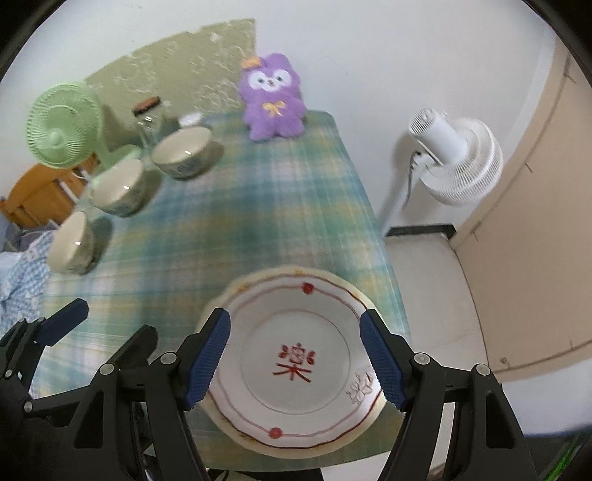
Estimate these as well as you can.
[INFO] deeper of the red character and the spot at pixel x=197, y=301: The spot at pixel x=197, y=301
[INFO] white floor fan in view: Y
